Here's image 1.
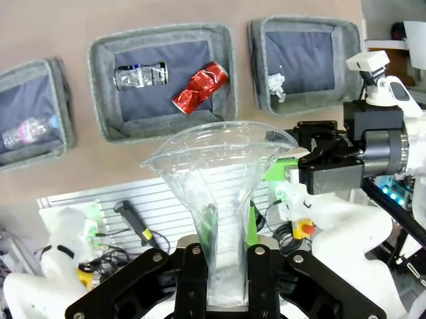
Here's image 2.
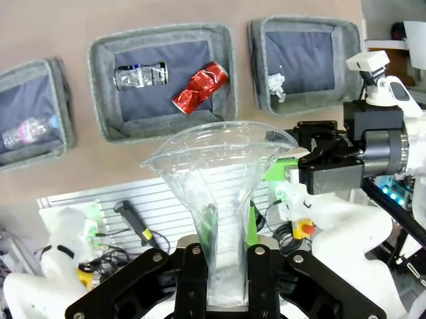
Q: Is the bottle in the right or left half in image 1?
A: left
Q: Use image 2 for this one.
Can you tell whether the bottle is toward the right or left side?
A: left
